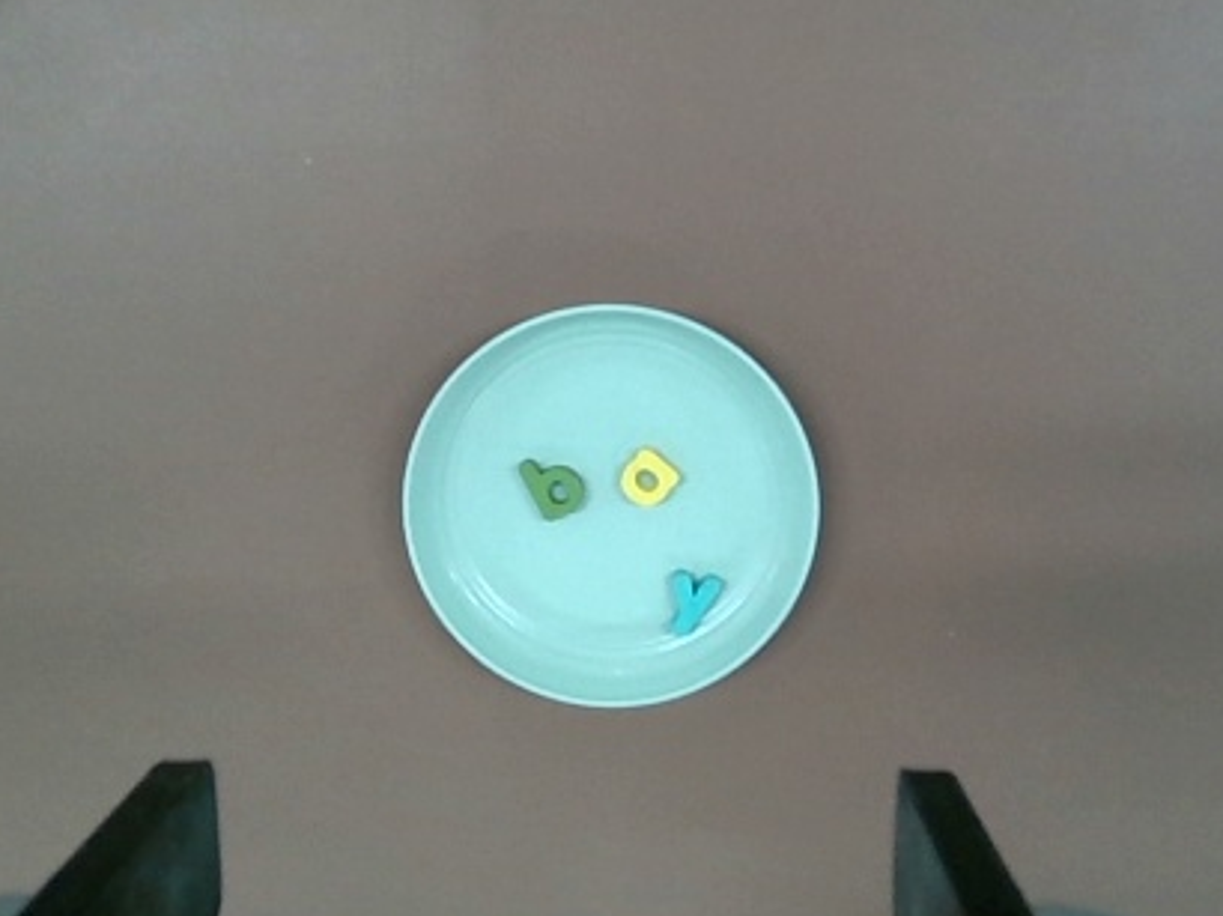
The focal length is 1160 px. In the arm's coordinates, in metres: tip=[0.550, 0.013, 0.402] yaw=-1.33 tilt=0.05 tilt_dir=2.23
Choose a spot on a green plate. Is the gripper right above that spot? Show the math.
Green plate: at (550, 601)
Spot straight below the gripper: (651, 385)
Gap right in the image ~ -0.051 m
Gap up in the image ~ -0.109 m
Image right, in the arm's axes = (cos(yaw), sin(yaw)) = (cos(-1.33), sin(-1.33)) = (0.238, -0.971)
Image up, in the arm's axes = (-sin(yaw), cos(yaw)) = (0.971, 0.238)
Move = gap right * image right + gap up * image up = -0.051 * (0.238, -0.971) + (-0.109) * (0.971, 0.238) = (-0.118, 0.024) m
Goal = tip + move = (0.550, 0.013) + (-0.118, 0.024) = (0.432, 0.037) m
Distance to move = sqrt((-0.118)**2 + 0.024**2) = 0.120 m
Lined up (within 0.02 m)? 0.120 >= 0.02, so no
